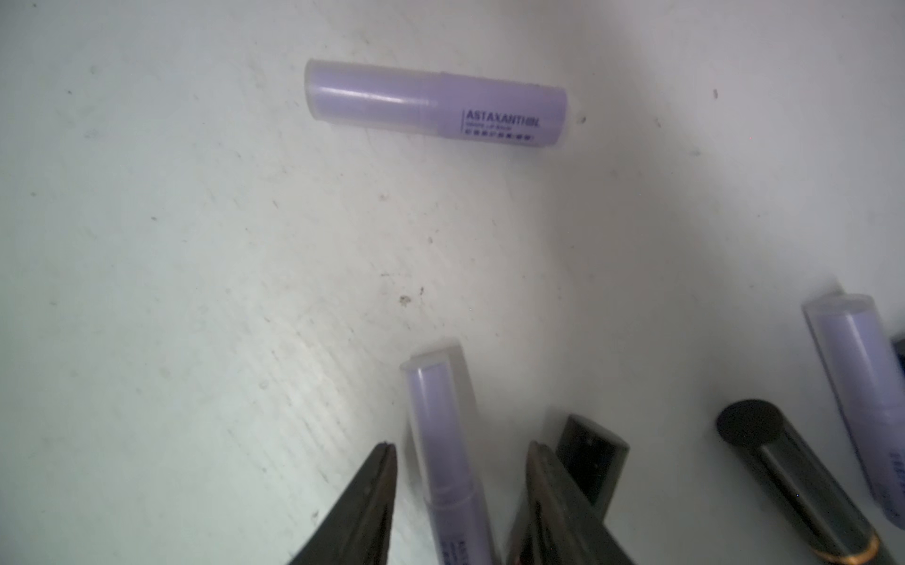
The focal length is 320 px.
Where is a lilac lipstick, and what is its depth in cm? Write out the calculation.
Pixel: (446, 440)
Edge pixels: (419, 465), (469, 456)
Size in the image = sqrt((469 - 419)**2 + (465 - 456)**2) = 51 px
Physical size ~ 1.6 cm
Depth = focal length * physical size / size in the image = 320 * 1.6 / 51 = 10.0 cm
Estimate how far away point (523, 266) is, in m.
0.113
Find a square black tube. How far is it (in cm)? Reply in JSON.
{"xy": [595, 455], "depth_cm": 9.9}
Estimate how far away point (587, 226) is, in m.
0.115
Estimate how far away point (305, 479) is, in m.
0.107
